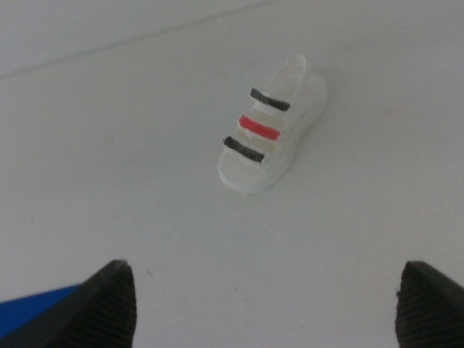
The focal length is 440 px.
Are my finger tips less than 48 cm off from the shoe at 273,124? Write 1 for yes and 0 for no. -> 1
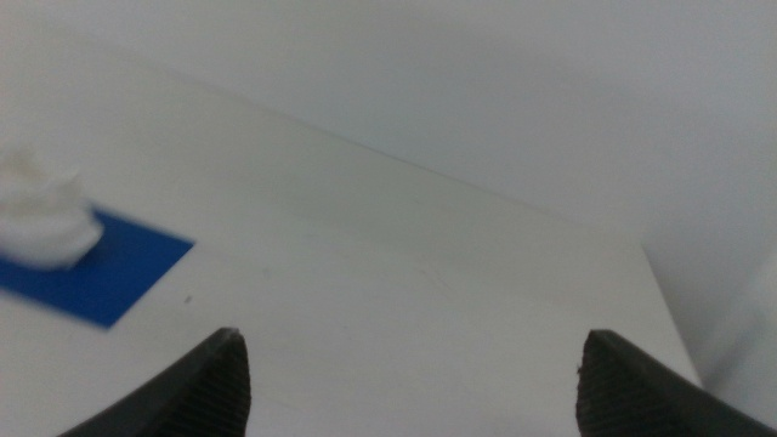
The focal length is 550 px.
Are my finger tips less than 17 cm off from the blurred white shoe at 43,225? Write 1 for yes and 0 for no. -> 0
